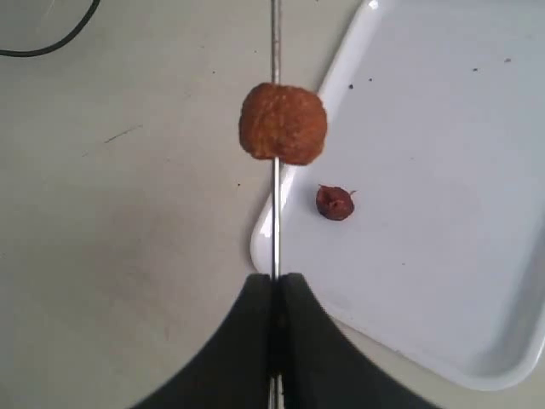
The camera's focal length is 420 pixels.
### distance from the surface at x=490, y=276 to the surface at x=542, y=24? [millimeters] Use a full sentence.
The direct distance between the surface at x=490, y=276 and the surface at x=542, y=24 works out to 169 millimeters.

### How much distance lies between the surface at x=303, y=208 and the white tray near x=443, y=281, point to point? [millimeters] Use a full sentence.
The surface at x=303, y=208 and the white tray near x=443, y=281 sit about 111 millimeters from each other.

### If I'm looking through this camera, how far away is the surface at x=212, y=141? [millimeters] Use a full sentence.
Looking through the camera, the surface at x=212, y=141 is about 402 millimeters away.

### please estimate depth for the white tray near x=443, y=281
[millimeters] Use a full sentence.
From where the picture was taken, the white tray near x=443, y=281 is about 253 millimeters away.

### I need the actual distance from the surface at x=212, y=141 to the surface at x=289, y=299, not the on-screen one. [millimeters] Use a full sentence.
In the real scene, the surface at x=212, y=141 and the surface at x=289, y=299 are separated by 317 millimeters, point to point.

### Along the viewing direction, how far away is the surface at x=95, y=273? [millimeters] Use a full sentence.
Along the camera's viewing axis, the surface at x=95, y=273 is 424 millimeters out.

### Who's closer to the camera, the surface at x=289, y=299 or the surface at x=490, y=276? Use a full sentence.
In the depth comparison of the surface at x=289, y=299 and the surface at x=490, y=276, the closer one is the surface at x=289, y=299.

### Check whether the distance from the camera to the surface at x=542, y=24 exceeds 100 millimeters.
yes

